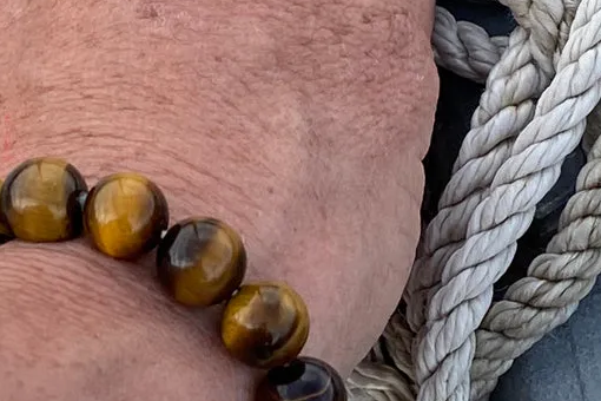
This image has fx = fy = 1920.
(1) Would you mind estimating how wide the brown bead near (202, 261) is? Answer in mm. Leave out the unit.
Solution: 13
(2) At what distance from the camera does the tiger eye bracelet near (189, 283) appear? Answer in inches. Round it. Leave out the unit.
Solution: 11
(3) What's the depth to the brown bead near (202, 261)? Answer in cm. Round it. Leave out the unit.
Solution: 27
